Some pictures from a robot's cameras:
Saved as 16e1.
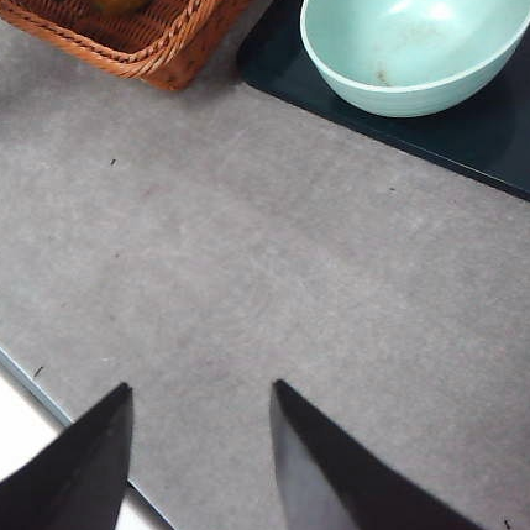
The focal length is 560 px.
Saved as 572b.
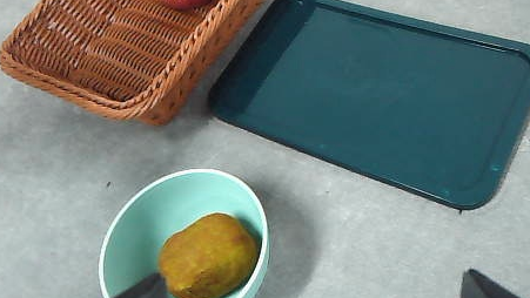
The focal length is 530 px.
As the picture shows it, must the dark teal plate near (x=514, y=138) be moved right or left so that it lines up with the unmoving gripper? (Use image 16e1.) left
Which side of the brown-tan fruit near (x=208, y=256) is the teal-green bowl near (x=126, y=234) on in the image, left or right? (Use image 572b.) left
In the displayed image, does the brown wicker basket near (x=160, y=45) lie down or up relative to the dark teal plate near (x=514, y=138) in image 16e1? up
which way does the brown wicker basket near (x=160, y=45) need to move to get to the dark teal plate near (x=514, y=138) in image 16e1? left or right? right
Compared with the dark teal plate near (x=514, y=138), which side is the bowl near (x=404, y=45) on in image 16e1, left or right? left
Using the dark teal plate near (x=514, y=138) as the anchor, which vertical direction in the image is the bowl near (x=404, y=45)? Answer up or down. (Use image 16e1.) up
